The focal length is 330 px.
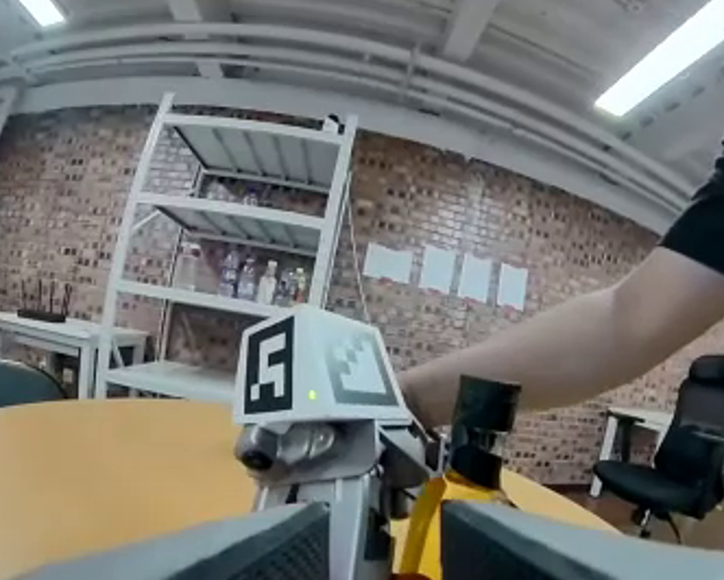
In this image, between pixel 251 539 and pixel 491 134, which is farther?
pixel 491 134

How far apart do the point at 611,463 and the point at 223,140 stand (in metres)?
2.653

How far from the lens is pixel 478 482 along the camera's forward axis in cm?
14.0

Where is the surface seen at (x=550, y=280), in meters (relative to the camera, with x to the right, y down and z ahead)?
(1.381, -0.107, 2.220)

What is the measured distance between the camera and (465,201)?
222.9cm

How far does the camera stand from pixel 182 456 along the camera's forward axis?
1.384ft

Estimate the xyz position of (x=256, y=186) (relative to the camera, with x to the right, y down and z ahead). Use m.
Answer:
(-0.686, -0.683, 2.119)

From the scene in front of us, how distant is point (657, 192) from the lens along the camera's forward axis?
7.026 ft

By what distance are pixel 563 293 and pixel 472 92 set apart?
1544mm

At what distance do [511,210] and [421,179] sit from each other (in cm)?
68.8

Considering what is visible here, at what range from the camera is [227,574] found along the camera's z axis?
0.055m

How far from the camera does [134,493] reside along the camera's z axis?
0.297m

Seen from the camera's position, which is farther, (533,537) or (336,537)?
(336,537)

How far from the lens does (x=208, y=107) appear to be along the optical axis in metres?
2.200

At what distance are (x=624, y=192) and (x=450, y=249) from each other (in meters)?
1.801

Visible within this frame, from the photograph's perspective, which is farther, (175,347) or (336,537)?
(175,347)

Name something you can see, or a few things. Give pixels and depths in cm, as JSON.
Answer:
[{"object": "bottle", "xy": [424, 530], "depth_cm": 13.9}]

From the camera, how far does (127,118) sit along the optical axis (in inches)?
83.89
